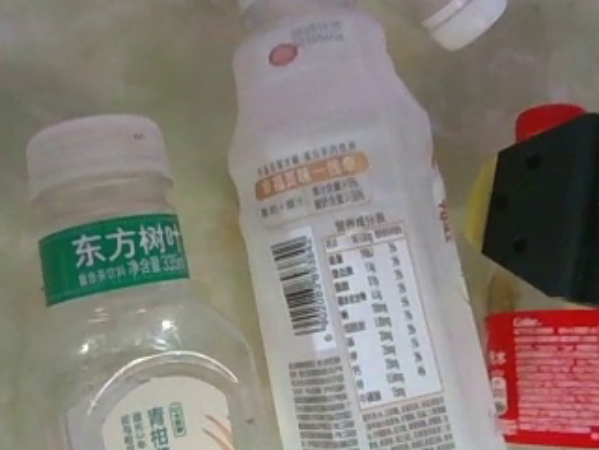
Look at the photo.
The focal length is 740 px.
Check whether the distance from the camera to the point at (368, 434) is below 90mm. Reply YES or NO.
NO
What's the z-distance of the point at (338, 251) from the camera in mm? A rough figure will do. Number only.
212
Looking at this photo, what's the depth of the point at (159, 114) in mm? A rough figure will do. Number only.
257
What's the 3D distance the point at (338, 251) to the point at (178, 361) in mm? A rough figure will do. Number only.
55
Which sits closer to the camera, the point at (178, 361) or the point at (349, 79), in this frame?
point at (178, 361)
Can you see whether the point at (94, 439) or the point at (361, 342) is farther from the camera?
point at (361, 342)
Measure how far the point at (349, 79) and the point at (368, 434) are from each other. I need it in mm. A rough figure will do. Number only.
103
